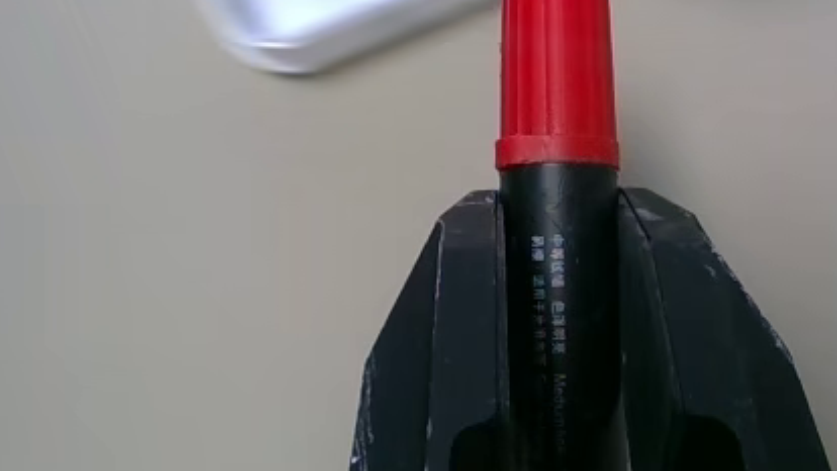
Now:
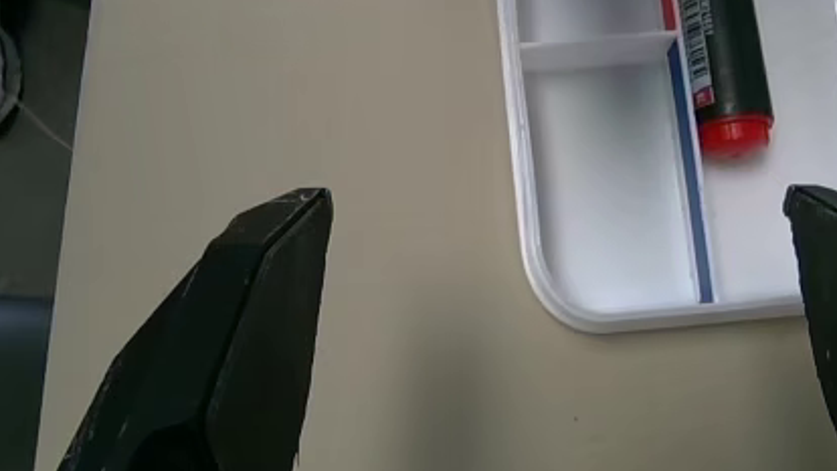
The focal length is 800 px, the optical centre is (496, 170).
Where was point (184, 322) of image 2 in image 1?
on the gripper
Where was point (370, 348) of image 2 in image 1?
[110, 150]
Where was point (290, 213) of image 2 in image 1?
on the gripper
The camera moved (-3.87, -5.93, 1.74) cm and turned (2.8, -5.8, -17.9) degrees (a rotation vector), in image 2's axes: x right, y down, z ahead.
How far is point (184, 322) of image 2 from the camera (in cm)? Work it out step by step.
Match in image 1: it moves with the camera, so can't triangulate
Estimated depth ≈ 8.5 cm
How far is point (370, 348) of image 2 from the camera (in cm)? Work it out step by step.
Match in image 1: (110, 150)
Lens distortion: small
Without the rotation = (110, 150) rotated by (-2.8, 5.8, 17.9) degrees = (223, 88)
Parallax in y = 88 - 348 = -260 px
Pixels from centre = 88 - 170 = -82 px
Depth = (focal length × move down - pixels from centre × move ahead) / parallax = (800 × (-5.93) - (-82) × 1.74) / (-260) = (-4744 - (-142.68)) / (-260) = -4601.32 / (-260) = 17.7 cm
